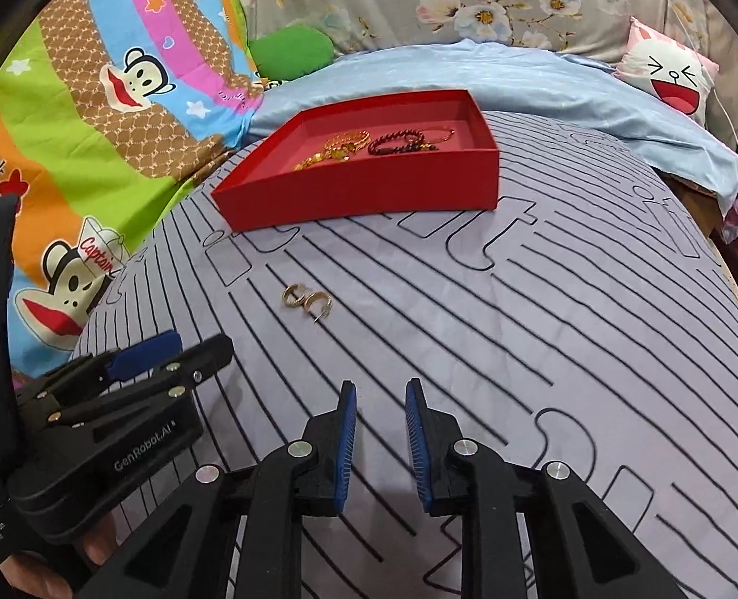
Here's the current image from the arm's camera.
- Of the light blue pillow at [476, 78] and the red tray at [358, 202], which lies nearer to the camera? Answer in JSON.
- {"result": "red tray"}
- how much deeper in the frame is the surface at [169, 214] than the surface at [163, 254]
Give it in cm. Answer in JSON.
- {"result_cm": 8.3}
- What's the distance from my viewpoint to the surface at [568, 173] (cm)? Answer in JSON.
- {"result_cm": 23.2}
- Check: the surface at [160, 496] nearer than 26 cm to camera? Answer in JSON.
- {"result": true}
